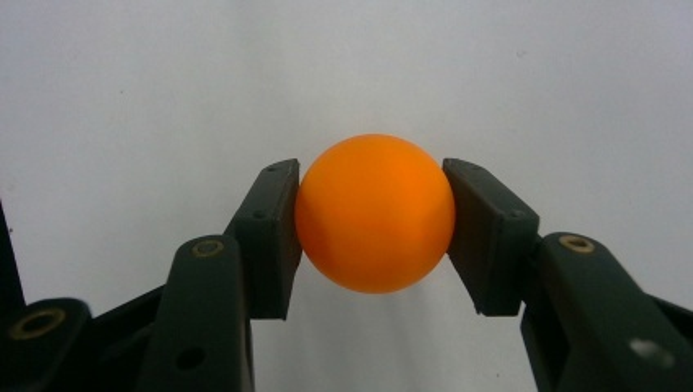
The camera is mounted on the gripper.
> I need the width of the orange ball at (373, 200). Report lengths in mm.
Close to 42 mm.
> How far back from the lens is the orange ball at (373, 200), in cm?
Estimated at 8.8 cm.
